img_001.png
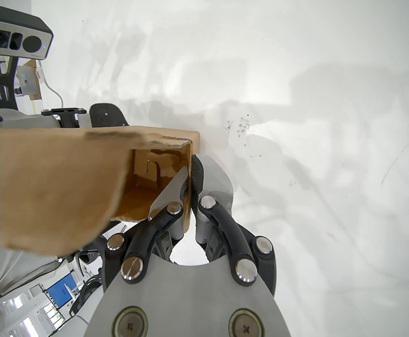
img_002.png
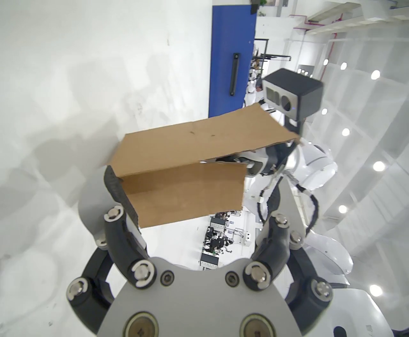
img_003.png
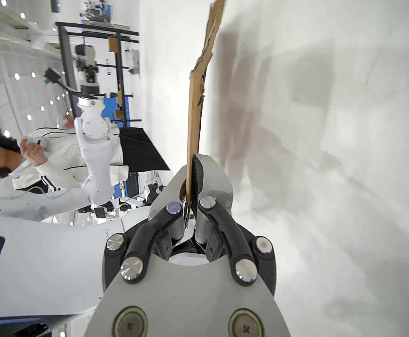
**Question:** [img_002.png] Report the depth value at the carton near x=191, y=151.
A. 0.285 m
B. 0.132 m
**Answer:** B.

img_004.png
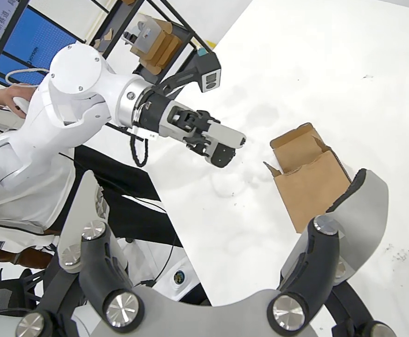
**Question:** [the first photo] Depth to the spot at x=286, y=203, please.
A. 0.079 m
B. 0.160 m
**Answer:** B.

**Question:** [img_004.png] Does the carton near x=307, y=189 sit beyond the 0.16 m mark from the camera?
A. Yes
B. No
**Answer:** A.

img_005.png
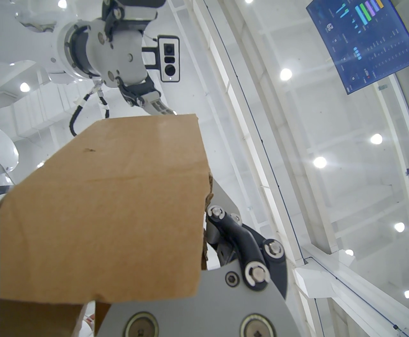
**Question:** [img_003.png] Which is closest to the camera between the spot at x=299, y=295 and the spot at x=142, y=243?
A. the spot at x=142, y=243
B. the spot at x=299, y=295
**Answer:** A.

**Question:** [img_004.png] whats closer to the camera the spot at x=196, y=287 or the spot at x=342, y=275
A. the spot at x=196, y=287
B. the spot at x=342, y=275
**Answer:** B.

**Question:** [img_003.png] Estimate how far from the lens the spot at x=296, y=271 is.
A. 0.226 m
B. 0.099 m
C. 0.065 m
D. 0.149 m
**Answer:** D.

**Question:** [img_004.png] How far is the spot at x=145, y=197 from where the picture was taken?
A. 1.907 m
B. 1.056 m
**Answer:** B.

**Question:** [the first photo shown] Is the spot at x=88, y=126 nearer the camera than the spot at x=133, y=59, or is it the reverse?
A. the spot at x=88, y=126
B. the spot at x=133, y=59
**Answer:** A.

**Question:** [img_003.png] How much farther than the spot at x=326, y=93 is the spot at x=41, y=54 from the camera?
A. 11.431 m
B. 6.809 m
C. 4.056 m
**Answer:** C.

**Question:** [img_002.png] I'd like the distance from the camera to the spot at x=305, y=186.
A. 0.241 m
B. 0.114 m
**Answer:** A.

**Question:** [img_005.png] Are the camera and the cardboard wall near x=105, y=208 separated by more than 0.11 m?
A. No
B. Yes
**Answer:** A.

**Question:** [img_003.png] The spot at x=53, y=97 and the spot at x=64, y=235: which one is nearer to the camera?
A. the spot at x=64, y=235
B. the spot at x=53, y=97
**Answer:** A.

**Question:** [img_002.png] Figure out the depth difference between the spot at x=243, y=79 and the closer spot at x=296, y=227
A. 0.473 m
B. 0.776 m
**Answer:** A.

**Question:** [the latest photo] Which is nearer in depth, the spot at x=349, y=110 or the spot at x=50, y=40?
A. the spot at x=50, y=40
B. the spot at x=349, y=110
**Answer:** A.

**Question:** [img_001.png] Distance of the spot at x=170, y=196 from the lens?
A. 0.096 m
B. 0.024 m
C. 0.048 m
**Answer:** A.

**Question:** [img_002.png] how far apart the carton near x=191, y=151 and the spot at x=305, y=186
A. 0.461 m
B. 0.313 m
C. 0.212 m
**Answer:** C.

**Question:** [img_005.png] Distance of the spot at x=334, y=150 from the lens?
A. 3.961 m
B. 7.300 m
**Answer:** A.

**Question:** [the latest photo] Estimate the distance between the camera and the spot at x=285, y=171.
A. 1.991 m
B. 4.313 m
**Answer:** B.

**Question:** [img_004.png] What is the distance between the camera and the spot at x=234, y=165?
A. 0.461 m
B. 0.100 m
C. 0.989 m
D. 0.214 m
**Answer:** A.

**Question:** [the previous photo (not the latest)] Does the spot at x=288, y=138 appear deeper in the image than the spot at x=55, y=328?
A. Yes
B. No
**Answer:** A.

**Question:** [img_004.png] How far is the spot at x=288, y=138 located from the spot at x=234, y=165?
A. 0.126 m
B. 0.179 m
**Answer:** A.

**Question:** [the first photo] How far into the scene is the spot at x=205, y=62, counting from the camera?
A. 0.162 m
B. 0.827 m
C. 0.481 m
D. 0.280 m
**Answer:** A.

